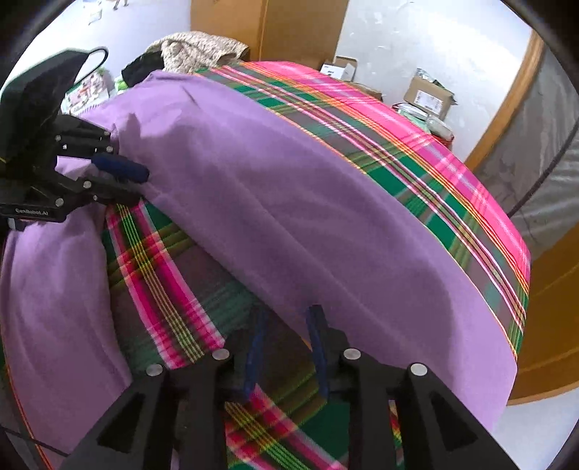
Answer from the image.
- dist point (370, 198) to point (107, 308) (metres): 0.220
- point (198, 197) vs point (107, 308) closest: point (107, 308)
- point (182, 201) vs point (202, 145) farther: point (202, 145)
